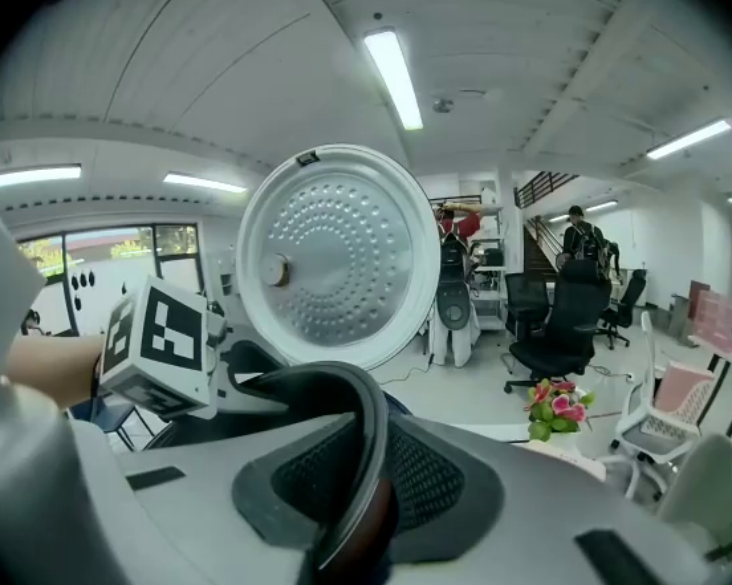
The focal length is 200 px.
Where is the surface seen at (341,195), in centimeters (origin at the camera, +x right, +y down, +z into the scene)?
(-2.8, -10.9, 21.6)

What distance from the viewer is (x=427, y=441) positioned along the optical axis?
0.226 ft

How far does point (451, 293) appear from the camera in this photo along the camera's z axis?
1891 mm

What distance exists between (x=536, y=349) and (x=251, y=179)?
4.01 meters

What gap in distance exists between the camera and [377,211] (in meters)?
0.20

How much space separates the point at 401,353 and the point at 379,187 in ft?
8.18

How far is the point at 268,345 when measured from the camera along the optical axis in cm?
24.2

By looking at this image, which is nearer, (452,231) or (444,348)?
(452,231)

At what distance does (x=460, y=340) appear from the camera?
1.95 metres

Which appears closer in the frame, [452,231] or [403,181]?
[403,181]

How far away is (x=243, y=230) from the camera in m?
0.25

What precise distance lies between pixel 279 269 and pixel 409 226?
0.16 m

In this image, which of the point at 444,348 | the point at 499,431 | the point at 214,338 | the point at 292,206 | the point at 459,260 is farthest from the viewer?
the point at 444,348

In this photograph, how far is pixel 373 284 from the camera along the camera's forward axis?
217 mm

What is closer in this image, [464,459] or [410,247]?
[464,459]

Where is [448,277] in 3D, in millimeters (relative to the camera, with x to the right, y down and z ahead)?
(788, -149, 1825)

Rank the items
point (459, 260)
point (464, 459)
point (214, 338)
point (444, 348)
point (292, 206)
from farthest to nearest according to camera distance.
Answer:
point (444, 348)
point (459, 260)
point (292, 206)
point (214, 338)
point (464, 459)

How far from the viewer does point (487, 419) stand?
1.17 meters

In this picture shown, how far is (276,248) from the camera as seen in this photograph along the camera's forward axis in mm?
252

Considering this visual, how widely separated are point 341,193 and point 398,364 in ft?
7.45

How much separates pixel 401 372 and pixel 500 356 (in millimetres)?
1225

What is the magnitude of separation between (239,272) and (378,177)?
8.76 inches

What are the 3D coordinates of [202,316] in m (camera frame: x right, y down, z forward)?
(-0.137, 0.017, 0.141)
